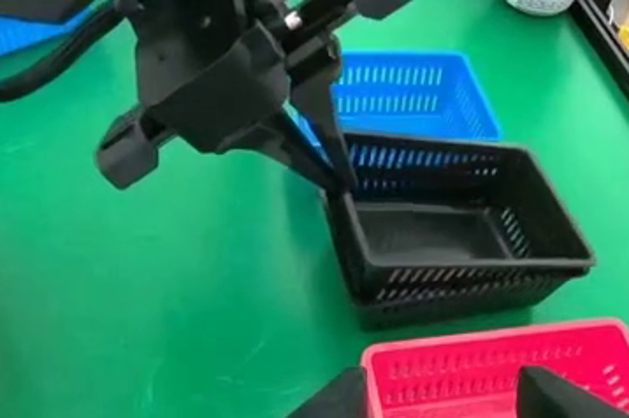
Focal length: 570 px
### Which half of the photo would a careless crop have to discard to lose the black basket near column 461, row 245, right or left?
Right

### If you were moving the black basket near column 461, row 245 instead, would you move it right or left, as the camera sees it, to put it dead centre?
Left

